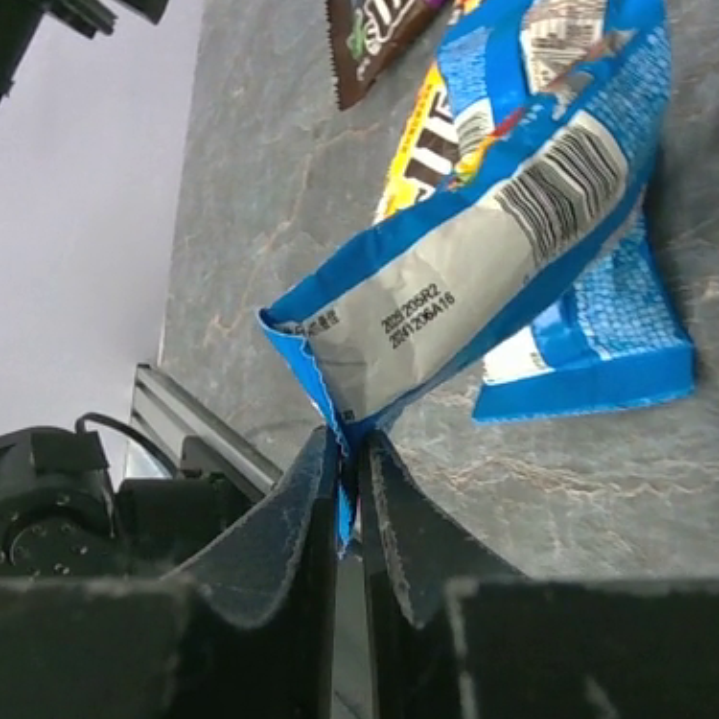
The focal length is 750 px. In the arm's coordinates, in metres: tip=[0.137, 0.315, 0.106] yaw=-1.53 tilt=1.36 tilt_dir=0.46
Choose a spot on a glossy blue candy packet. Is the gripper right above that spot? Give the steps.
Glossy blue candy packet: at (405, 307)
Where the gripper would land: (674, 458)
Offset right in the image ≈ 0.026 m (measured in the arm's xy plane; from this camera angle, the point appears left of the landing spot)
Offset up in the image ≈ 0.021 m
Image right, in the arm's axes = (cos(yaw), sin(yaw)) = (cos(-1.53), sin(-1.53)) = (0.041, -0.999)
Image up, in the arm's axes = (-sin(yaw), cos(yaw)) = (0.999, 0.041)
Move = offset right × image right + offset up × image up = 0.026 × (0.041, -0.999) + 0.021 × (0.999, 0.041) = (0.022, -0.025) m
Goal = tip + move = (0.137, 0.315) + (0.022, -0.025) = (0.159, 0.290) m
Length of the move = √(0.022² + (-0.025)²) = 0.033 m
Lined up (within 0.02 m)? 0.033 ≥ 0.02, so no
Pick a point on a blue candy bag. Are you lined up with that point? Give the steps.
Blue candy bag: at (608, 347)
Where the gripper would land: (674, 458)
Offset right in the image ≈ -0.007 m
Offset up in the image ≈ 0.029 m
Image right, in the arm's axes = (cos(yaw), sin(yaw)) = (cos(-1.53), sin(-1.53)) = (0.041, -0.999)
Image up, in the arm's axes = (-sin(yaw), cos(yaw)) = (0.999, 0.041)
Move = offset right × image right + offset up × image up = -0.007 × (0.041, -0.999) + 0.029 × (0.999, 0.041) = (0.029, 0.008) m
Goal = tip + move = (0.137, 0.315) + (0.029, 0.008) = (0.166, 0.323) m
Length of the move = √(0.029² + 0.008²) = 0.030 m
Lined up (within 0.02 m)? 0.030 ≥ 0.02, so no
